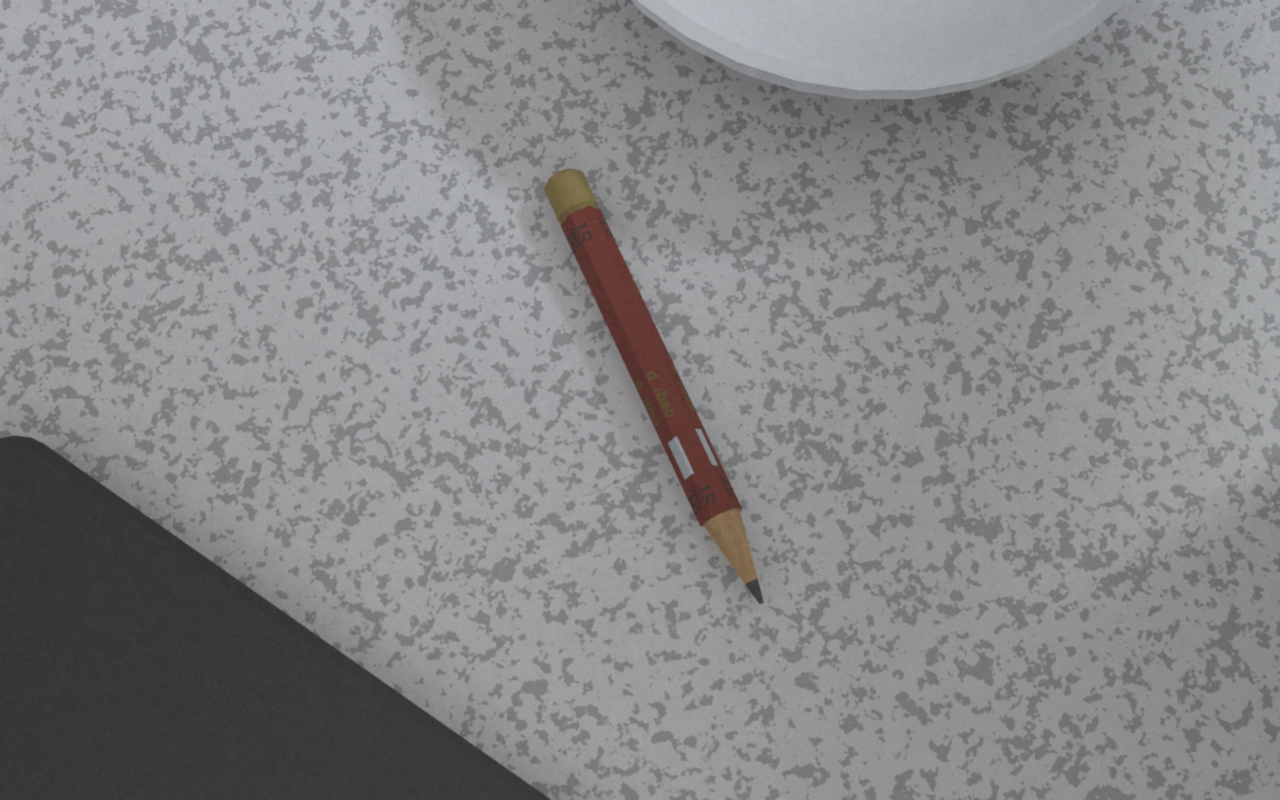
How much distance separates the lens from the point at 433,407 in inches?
11.42

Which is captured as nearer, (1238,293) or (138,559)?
(138,559)

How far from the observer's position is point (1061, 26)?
287 mm

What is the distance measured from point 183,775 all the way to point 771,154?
0.149 m

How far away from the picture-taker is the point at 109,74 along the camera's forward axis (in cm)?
31.0

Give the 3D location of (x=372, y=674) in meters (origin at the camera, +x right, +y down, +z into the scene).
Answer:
(-0.043, 0.045, 0.266)

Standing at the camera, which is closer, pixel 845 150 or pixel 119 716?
pixel 119 716

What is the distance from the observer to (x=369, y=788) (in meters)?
0.259

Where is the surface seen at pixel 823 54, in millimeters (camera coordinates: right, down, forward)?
(34, -63, 300)

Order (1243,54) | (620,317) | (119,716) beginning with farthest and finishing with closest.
(1243,54)
(620,317)
(119,716)

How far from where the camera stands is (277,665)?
0.265 m

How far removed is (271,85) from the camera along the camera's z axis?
0.309 metres

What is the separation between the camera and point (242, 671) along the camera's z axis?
26.5 centimetres

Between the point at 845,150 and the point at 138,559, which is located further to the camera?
the point at 845,150

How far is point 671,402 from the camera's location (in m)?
0.282

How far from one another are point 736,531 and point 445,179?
86 millimetres

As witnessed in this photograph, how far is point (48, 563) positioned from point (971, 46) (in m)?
0.184

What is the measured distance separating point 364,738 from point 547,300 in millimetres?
84

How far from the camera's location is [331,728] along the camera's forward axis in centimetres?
26.2

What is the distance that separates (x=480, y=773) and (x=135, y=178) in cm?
12.9

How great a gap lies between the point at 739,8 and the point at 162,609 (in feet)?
0.489

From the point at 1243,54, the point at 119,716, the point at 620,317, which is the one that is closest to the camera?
the point at 119,716

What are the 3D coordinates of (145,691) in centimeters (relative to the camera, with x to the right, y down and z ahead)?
(-7.9, 4.7, 26.4)
